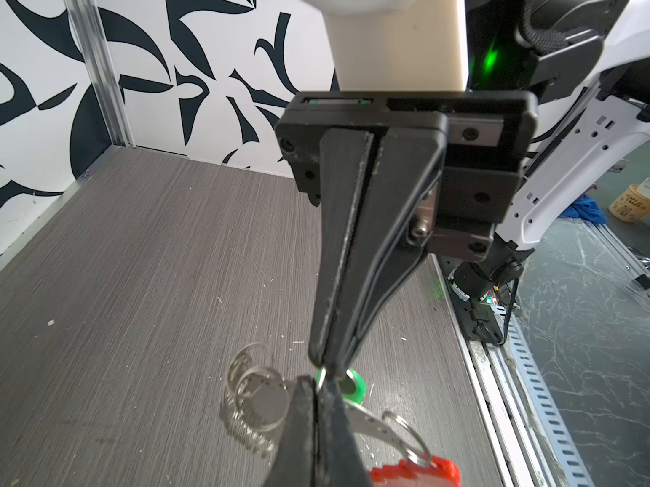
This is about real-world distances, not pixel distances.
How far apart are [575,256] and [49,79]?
3.756ft

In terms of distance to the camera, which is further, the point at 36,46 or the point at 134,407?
the point at 36,46

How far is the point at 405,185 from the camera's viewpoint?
9.4cm

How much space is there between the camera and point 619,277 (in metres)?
0.683

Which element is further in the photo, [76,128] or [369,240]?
[76,128]

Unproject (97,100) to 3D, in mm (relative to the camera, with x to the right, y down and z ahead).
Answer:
(-493, -290, 580)

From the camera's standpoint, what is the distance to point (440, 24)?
8.5cm

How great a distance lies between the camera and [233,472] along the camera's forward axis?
1.034 feet

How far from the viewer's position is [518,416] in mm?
427

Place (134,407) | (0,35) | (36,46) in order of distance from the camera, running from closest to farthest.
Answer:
(134,407) → (0,35) → (36,46)

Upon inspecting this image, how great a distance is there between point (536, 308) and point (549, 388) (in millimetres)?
149

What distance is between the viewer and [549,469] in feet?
1.285

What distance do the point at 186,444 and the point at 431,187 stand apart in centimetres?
37.2

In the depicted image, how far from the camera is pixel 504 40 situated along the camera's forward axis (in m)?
0.163

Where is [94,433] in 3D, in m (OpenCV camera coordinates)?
(-0.253, 0.194, 0.308)

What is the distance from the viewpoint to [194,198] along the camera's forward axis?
0.564 m

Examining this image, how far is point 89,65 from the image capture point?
1.765ft

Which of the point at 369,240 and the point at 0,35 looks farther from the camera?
the point at 0,35

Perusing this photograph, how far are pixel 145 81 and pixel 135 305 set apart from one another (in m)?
0.463

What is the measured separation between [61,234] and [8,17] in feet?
0.995

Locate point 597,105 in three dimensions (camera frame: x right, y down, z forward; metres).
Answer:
(0.314, -0.150, 0.331)

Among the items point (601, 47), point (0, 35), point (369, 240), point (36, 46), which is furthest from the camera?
point (36, 46)

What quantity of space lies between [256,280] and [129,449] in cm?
24.6
